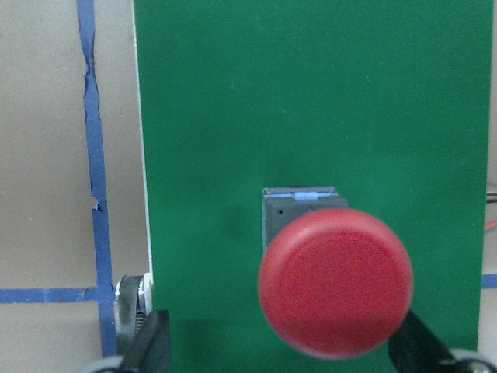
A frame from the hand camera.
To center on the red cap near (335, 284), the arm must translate right.
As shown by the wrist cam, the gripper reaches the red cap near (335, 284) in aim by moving up.
